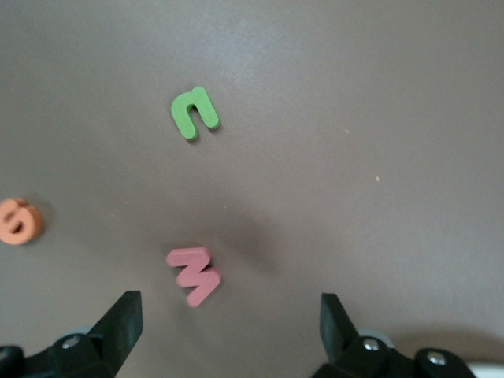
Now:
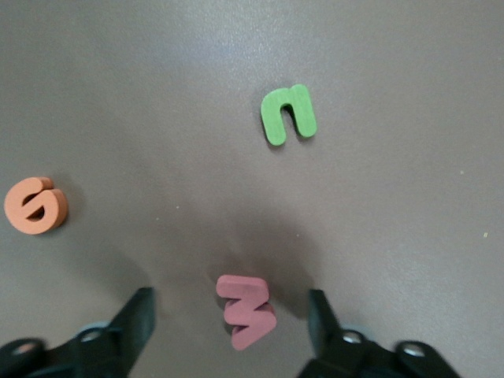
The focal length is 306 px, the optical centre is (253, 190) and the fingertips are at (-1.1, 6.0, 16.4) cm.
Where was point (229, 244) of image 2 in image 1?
[173, 224]
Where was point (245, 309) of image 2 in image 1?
[192, 273]
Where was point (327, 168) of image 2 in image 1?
[237, 149]
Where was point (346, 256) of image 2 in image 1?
[270, 216]
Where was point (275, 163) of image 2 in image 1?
[195, 153]
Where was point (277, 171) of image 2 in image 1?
[198, 158]
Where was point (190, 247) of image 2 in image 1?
[143, 232]
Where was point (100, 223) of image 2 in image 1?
[70, 226]
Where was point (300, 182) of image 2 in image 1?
[218, 164]
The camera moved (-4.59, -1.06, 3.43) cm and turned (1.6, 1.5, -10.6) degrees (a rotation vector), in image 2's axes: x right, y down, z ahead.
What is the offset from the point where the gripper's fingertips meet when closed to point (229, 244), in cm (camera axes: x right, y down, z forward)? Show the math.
In image 1: (173, 224)
Lens distortion: small
Corrected for the turn = (173, 224) rotated by (-1.6, -1.5, 10.6) degrees = (158, 217)
Shift in x = 158 - 229 = -71 px
Pixels from centre = 158 - 253 = -95 px
Depth = (focal length · move right - pixels from centre · move ahead) / shift = (306 · (-4.59) - (-95) · 3.43) / (-71) = (-1404.54 - (-325.85)) / (-71) = -1078.69 / (-71) = 15.2 cm
Right of the camera = (x - centre x) · depth / focal length = (229 - 253) · 15.2 / 306 = -1.2 cm
Down from the camera = (y - centre y) · depth / focal length = (244 - 190) · 15.2 / 306 = 2.7 cm
Offset = (right, down, depth) - fingertips = (-1.2, 2.7, 15.2) - (-1.1, 6.0, 16.4) = (-0.1, -3.3, -1.2) cm
Between the fingers? no
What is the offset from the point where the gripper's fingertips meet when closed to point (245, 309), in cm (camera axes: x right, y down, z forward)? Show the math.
In image 1: (192, 273)
Lens distortion: small
Corrected for the turn = (192, 273) rotated by (-1.6, -1.5, 10.6) degrees = (168, 269)
Shift in x = 168 - 245 = -77 px
Pixels from centre = 168 - 253 = -85 px
Depth = (focal length · move right - pixels from centre · move ahead) / shift = (306 · (-4.59) - (-85) · 3.43) / (-77) = (-1404.54 - (-291.55)) / (-77) = -1112.99 / (-77) = 14.5 cm
Right of the camera = (x - centre x) · depth / focal length = (245 - 253) · 14.5 / 306 = -0.4 cm
Down from the camera = (y - centre y) · depth / focal length = (309 - 190) · 14.5 / 306 = 5.6 cm
Offset = (right, down, depth) - fingertips = (-0.4, 5.6, 14.5) - (-1.1, 6.0, 16.4) = (0.7, -0.4, -1.9) cm
Between the fingers? yes
